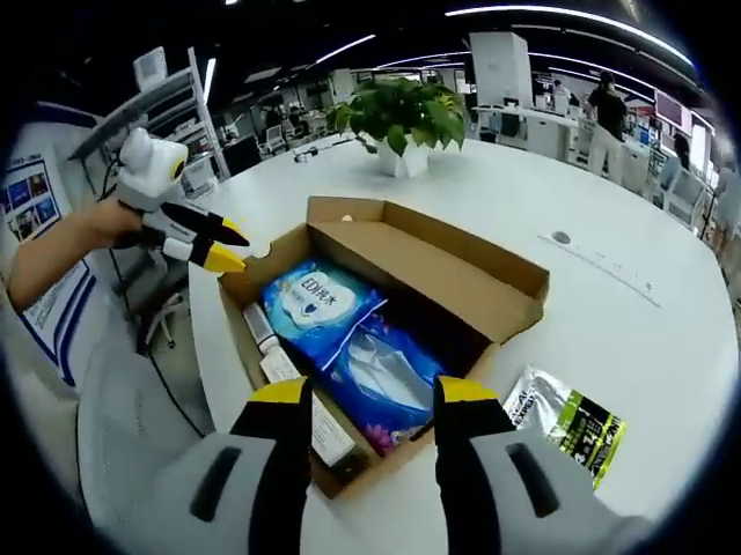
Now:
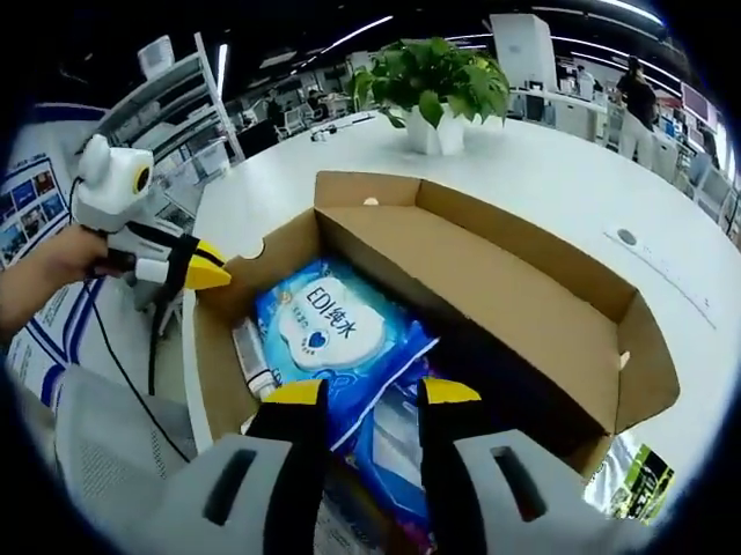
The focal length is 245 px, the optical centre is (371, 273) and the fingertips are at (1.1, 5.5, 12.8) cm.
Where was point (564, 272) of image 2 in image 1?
[491, 265]
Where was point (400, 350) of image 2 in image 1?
[364, 308]
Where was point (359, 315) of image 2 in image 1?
[338, 291]
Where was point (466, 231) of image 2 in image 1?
[418, 239]
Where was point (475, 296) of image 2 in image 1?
[424, 280]
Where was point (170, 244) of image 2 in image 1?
[196, 229]
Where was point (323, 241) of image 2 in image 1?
[313, 246]
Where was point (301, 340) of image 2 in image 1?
[299, 310]
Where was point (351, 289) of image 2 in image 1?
[333, 277]
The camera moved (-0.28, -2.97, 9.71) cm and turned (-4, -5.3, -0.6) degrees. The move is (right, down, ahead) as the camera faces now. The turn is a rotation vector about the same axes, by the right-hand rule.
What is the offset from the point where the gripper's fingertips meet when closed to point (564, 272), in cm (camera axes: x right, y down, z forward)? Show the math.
Same point in image 1: (491, 265)
Lens distortion: too large to triangulate
Depth by eye ≈ 17.8 cm
Right of the camera ≈ 18.2 cm
Down from the camera ≈ -0.1 cm
Offset = (right, down, depth) - fingertips = (18.2, -0.1, 17.8) - (1.1, 5.5, 12.8) = (17.1, -5.6, 5.0) cm
Would the fingertips close on that exact spot? no
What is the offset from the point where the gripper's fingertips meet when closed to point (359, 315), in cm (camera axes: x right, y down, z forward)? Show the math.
Same point in image 1: (338, 291)
Lens distortion: small
Without the rotation = (338, 291) rotated by (4, 5.3, 0.6) degrees = (361, 274)
Parallax in y = 274 - 315 = -41 px
Pixels from centre = 274 - 273 = 1 px
Depth = (focal length * move down - pixels from centre * move ahead) / parallax = (245 * (-2.97) - 1 * 9.71) / (-41) = (-727.65 - 9.71) / (-41) = -737.36 / (-41) = 18.0 cm
Right of the camera = (x - centre x) * depth / focal length = (359 - 371) * 18.0 / 245 = -0.9 cm
Down from the camera = (y - centre y) * depth / focal length = (315 - 273) * 18.0 / 245 = 3.1 cm
Offset = (right, down, depth) - fingertips = (-0.9, 3.1, 18.0) - (1.1, 5.5, 12.8) = (-2.0, -2.4, 5.2) cm
Would the fingertips close on that exact spot? no
